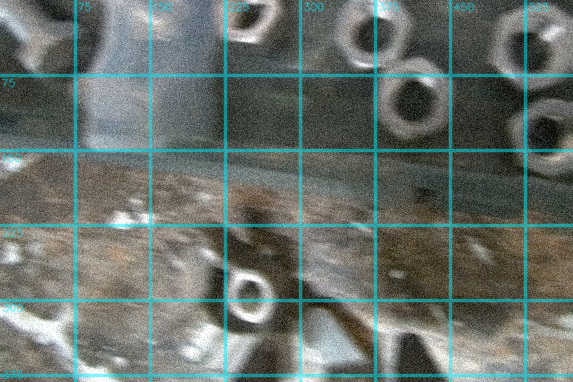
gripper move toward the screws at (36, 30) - left 11 cm, then up 6 cm, then forward 8 cm
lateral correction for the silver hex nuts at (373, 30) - right
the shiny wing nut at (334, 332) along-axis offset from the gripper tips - 3 cm
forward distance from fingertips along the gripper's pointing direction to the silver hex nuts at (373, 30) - 7 cm
